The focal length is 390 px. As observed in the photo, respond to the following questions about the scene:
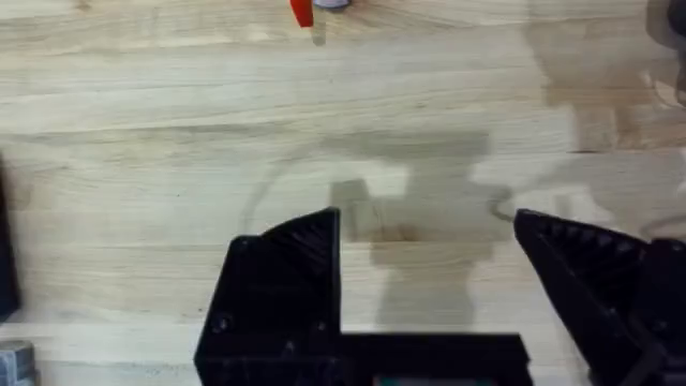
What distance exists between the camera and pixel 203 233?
0.452 metres

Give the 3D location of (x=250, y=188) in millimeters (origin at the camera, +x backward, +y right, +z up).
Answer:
(-447, -103, 10)

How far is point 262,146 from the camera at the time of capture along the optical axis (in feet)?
1.461

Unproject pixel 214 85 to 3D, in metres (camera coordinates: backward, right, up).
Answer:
(-0.450, -0.144, 0.129)

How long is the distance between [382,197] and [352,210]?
0.036 m

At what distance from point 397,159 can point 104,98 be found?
13.86 inches

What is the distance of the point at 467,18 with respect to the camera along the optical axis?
424 mm

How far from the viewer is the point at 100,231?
0.464 metres

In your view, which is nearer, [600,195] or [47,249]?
[600,195]

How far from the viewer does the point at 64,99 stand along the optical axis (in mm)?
468

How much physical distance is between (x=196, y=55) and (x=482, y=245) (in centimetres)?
38.8

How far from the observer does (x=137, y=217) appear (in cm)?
45.9

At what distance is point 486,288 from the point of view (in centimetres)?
42.3

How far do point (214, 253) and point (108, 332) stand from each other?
0.163m

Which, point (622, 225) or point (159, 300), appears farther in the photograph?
point (159, 300)

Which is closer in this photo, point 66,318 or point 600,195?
point 600,195

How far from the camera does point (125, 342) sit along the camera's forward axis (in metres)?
0.463
